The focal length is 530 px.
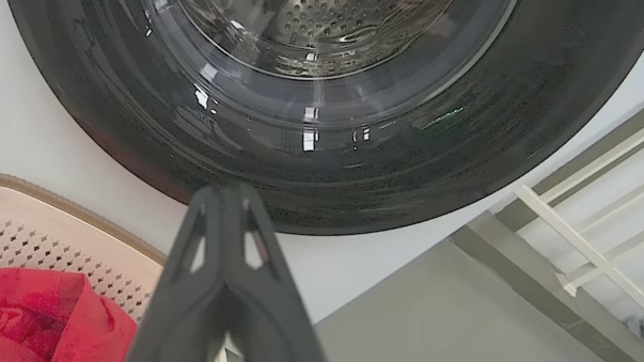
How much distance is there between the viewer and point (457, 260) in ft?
4.711

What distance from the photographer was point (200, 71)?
0.421 metres

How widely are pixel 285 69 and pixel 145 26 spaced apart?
12.5 centimetres

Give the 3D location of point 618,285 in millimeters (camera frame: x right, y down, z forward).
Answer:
(809, 280, 1612)

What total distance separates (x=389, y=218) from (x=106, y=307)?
24.7cm

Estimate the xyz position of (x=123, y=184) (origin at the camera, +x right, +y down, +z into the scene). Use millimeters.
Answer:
(-184, 5, 470)

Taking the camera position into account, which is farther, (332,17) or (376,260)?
(376,260)

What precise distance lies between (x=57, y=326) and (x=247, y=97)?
0.244 m

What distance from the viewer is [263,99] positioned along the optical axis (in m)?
0.448

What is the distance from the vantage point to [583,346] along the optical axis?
1.675 metres

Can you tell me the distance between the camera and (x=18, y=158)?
17.49 inches

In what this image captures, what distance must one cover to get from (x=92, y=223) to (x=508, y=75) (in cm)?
36.8

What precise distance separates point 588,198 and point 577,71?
1.164 m

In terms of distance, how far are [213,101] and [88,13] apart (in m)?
0.121

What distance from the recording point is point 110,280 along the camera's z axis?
0.485m

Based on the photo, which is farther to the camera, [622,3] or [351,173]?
[351,173]

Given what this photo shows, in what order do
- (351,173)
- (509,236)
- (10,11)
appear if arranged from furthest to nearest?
(509,236) > (351,173) > (10,11)

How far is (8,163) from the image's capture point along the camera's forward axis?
447mm

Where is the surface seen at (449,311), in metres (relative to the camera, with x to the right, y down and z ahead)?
(0.266, 0.274, 1.220)

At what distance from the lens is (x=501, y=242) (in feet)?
4.920

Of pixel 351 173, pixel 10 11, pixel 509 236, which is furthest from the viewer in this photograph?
pixel 509 236

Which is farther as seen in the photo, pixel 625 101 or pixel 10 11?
pixel 625 101

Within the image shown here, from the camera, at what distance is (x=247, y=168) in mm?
433
